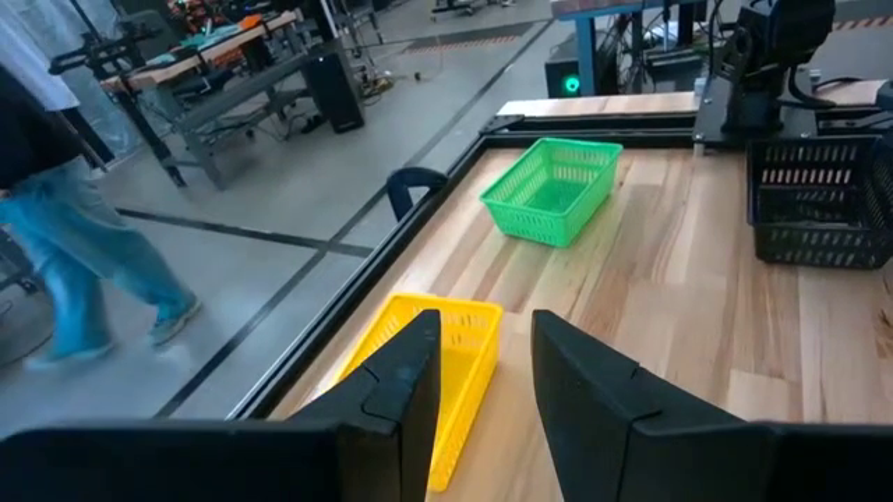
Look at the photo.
**Question:** Fingertips to the yellow bin at (469, 318), what's the distance? Answer in cm. Just the number.
**Answer:** 28.9

